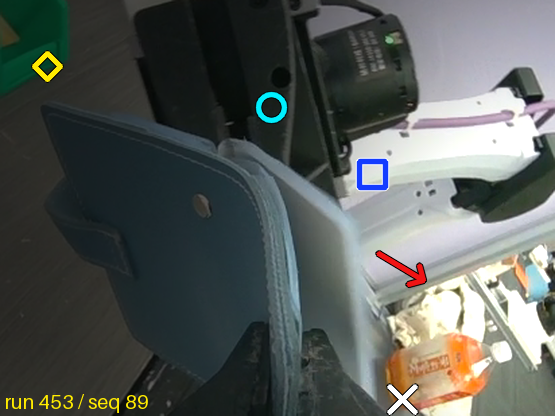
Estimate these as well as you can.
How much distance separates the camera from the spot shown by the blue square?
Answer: 40.4 cm
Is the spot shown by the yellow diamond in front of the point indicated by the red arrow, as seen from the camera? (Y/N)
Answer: Y
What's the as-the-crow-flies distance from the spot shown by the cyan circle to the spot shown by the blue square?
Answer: 19.9 cm
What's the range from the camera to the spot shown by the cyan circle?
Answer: 21.7 cm
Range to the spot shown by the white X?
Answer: 94.4 cm
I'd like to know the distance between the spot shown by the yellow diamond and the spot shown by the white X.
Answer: 72.0 cm
